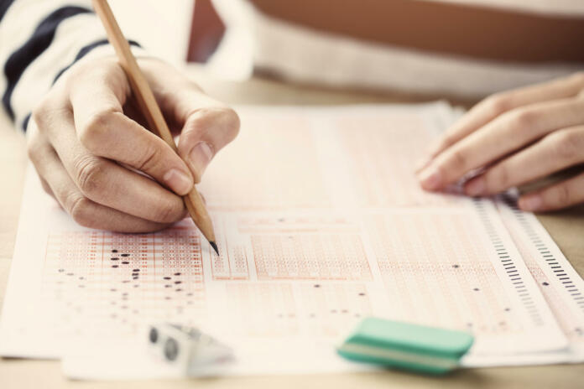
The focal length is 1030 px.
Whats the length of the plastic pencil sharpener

30 millimeters

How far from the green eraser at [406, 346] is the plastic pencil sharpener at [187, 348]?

75 millimeters

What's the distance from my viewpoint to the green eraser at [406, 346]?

353 millimeters

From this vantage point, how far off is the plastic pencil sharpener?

351 millimeters

